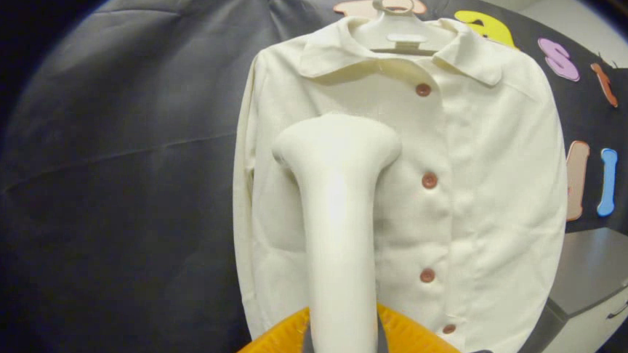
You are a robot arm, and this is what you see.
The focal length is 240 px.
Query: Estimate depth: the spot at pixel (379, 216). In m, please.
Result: 0.210
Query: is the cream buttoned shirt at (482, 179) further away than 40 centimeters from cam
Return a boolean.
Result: false
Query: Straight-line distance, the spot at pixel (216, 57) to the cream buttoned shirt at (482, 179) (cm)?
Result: 54.7
